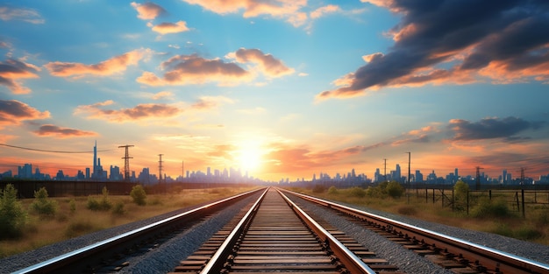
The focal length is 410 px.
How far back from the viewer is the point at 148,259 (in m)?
7.70

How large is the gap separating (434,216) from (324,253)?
56.8 ft

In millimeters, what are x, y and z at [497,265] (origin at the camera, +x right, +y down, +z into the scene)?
(3655, 2111, 6656)

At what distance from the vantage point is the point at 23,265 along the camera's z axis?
7891 millimetres

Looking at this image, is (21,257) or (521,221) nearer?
(21,257)

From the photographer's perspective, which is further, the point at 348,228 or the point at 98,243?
the point at 348,228

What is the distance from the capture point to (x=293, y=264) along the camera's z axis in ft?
24.1

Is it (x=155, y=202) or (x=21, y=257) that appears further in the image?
(x=155, y=202)

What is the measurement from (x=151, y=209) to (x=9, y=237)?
47.7 ft

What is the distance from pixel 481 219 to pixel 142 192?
30283 millimetres

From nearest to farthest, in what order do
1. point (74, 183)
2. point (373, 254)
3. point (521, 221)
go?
point (373, 254) < point (521, 221) < point (74, 183)

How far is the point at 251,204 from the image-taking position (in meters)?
28.1

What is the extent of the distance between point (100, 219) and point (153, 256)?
1344 cm

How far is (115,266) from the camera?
7.32m

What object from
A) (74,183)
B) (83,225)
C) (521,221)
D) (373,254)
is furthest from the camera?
(74,183)

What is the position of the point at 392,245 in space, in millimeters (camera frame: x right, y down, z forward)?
(2689, 2479, 9266)

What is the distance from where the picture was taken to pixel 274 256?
26.2 ft

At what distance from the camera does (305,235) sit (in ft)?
38.0

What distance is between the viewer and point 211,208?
22.2 metres

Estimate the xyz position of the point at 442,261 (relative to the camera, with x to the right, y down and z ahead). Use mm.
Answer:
(3204, 2375, 7754)

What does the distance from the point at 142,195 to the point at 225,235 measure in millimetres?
30761

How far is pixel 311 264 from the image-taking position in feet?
24.0

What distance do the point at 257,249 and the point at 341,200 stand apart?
111 ft
